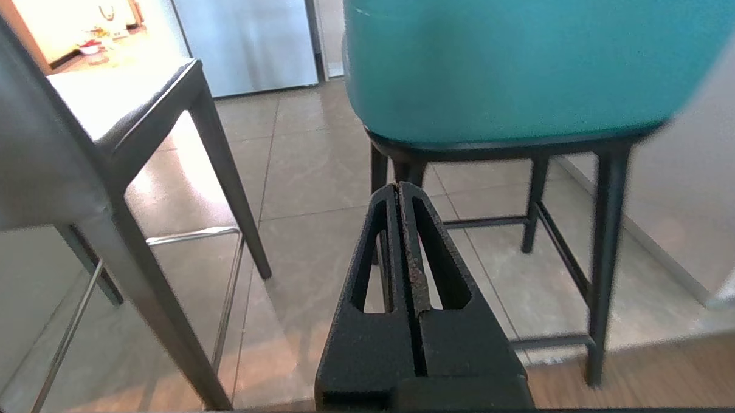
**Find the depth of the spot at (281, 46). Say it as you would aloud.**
One thousand eight hundred ninety-six millimetres

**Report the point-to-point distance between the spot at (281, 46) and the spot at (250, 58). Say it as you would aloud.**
One hundred seventy-two millimetres

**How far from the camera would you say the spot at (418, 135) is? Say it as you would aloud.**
Three hundred ninety-eight millimetres

